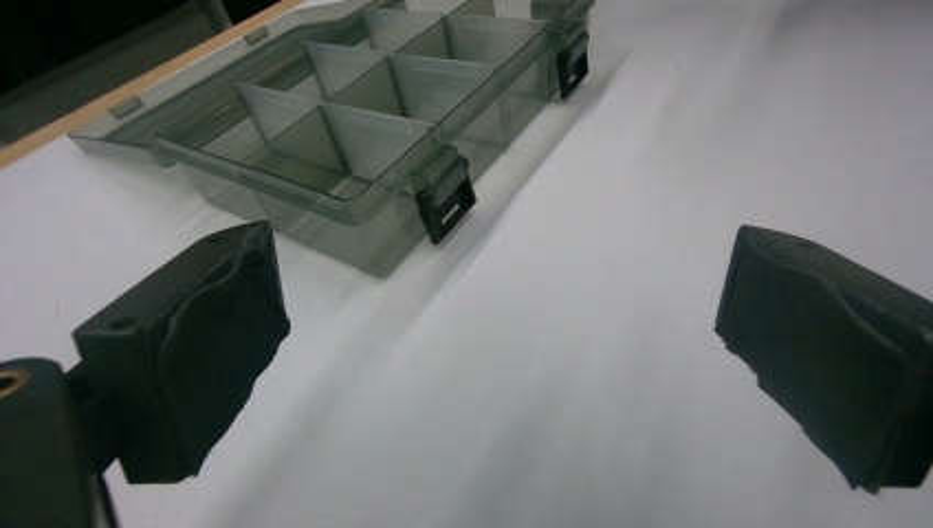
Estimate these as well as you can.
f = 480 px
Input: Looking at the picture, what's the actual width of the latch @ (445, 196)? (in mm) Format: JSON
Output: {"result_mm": 28}
